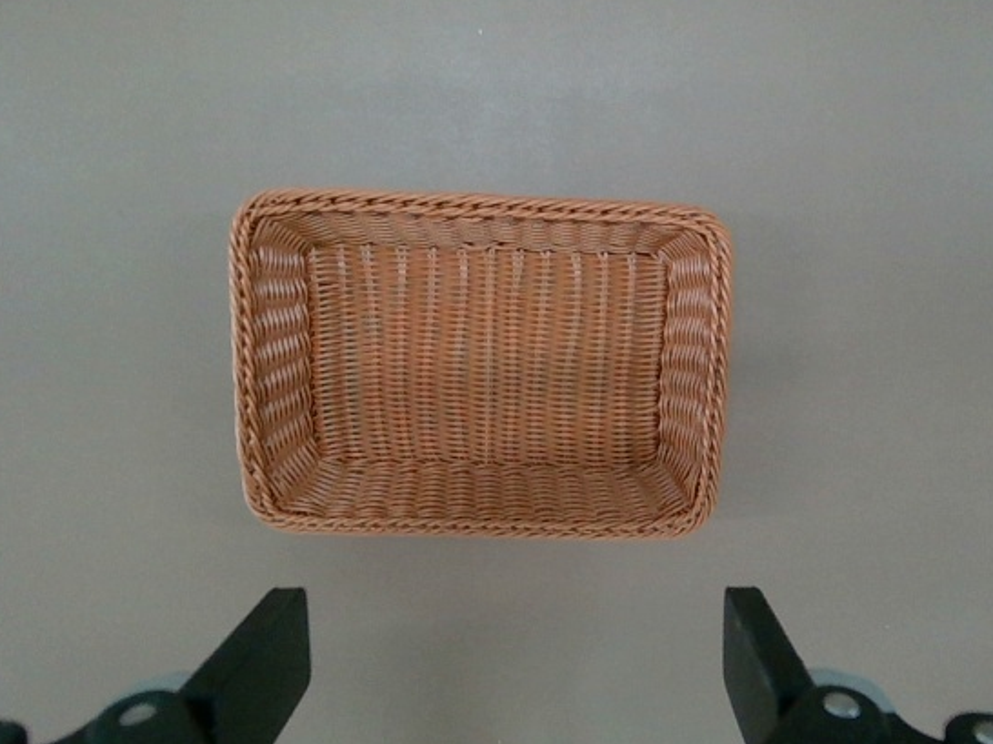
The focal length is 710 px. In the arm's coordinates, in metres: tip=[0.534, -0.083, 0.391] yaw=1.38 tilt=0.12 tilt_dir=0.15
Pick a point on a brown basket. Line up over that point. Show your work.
Brown basket: at (475, 204)
Where the gripper would land: (529, 319)
Gap right in the picture ≈ -0.034 m
Gap up in the picture ≈ 0.089 m
Picture right, in the arm's axes = (cos(yaw), sin(yaw)) = (cos(1.38), sin(1.38)) = (0.190, 0.982)
Picture up, in the arm's axes = (-sin(yaw), cos(yaw)) = (-0.982, 0.190)
Move = gap right × picture right + gap up × picture up = -0.034 × (0.190, 0.982) + 0.089 × (-0.982, 0.190) = (-0.094, -0.016) m
Goal = tip + move = (0.534, -0.083) + (-0.094, -0.016) = (0.440, -0.099) m
Distance to move = √((-0.094)² + (-0.016)²) = 0.095 m
Lined up already (within 0.02 m)? 0.095 ≥ 0.02, so no
